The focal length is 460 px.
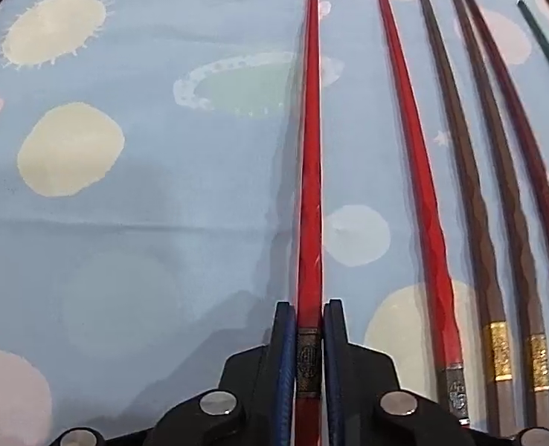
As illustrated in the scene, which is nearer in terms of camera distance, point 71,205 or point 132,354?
point 132,354

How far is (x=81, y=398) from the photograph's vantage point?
12.8cm

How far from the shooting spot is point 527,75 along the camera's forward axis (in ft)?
0.655

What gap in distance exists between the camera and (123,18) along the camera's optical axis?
21.3cm

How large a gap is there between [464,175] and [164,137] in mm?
119

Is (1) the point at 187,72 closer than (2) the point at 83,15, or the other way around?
(1) the point at 187,72

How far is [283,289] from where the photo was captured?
0.485 feet

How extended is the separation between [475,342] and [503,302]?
0.056 feet

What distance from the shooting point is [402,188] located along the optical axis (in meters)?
0.167

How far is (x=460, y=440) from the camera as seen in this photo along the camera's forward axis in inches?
2.45

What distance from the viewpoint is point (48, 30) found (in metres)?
0.211

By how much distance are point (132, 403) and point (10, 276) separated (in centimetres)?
6.5

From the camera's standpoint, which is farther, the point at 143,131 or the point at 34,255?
the point at 143,131

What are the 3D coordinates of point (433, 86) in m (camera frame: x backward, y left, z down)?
(-0.193, -0.072, -0.062)

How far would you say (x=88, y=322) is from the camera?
140mm

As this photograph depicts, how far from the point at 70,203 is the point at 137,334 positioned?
0.192 ft

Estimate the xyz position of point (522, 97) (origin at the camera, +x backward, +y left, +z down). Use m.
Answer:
(-0.192, -0.120, -0.060)

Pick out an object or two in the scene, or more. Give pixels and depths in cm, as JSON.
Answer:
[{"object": "pale blue cloth", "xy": [129, 233], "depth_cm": 15.7}]
